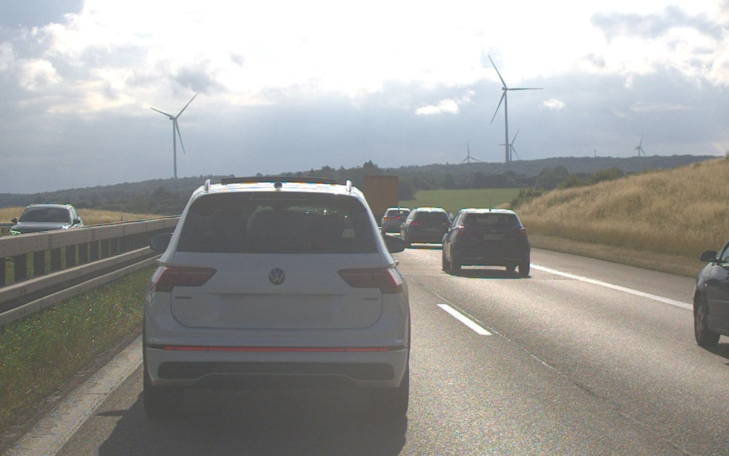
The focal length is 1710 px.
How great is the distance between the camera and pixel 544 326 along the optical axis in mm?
21067

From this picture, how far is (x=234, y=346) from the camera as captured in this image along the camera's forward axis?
10682 millimetres

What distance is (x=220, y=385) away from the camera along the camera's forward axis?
1069cm

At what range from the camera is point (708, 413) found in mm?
12580

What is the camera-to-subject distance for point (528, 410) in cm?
1253

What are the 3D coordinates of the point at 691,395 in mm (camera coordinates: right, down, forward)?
(2606, 1326, 13730)

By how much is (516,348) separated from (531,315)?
17.2 feet

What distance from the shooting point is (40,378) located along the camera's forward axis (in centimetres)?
1311

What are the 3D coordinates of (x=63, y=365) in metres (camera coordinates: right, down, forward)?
(-2.53, 1.15, 14.30)

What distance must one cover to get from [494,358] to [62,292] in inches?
174

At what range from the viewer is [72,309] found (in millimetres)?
16432

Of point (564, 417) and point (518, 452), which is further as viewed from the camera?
point (564, 417)

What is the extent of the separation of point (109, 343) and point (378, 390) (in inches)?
265

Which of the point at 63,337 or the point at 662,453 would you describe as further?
the point at 63,337

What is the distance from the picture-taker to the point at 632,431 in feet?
38.0

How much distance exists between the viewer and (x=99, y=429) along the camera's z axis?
11380 millimetres

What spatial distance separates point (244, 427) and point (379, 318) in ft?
3.77

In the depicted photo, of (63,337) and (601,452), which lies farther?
(63,337)

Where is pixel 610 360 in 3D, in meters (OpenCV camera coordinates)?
(2.39, 1.28, 16.68)

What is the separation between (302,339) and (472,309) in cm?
1371

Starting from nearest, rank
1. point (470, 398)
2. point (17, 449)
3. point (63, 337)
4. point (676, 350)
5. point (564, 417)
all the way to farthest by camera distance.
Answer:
1. point (17, 449)
2. point (564, 417)
3. point (470, 398)
4. point (63, 337)
5. point (676, 350)

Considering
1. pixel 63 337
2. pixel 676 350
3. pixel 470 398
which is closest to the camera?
pixel 470 398

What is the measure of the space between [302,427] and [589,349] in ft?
23.4
